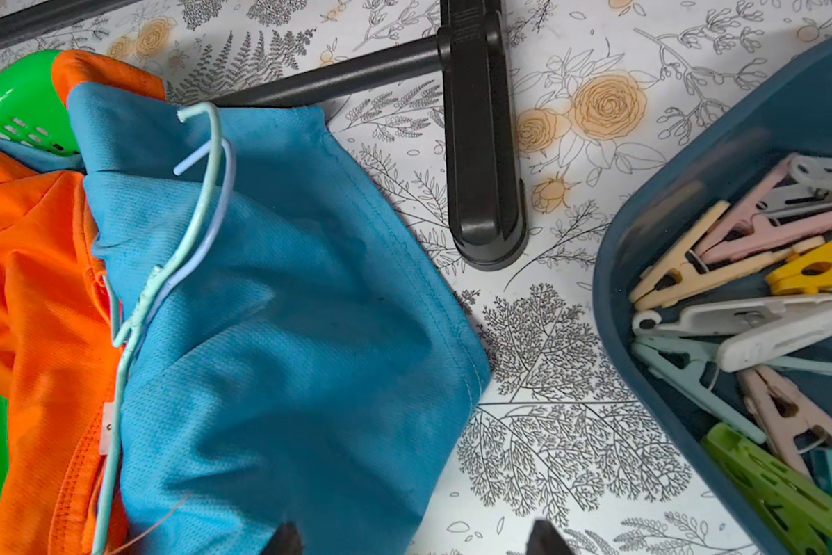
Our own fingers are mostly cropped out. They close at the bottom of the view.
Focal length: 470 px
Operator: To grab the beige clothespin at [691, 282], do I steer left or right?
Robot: right
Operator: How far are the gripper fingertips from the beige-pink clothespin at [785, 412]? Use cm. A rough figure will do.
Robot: 19 cm
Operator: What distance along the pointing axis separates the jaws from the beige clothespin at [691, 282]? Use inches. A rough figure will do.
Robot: 5 in
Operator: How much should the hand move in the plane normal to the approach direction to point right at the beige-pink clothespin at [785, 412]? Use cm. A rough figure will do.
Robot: right 16 cm, down 5 cm
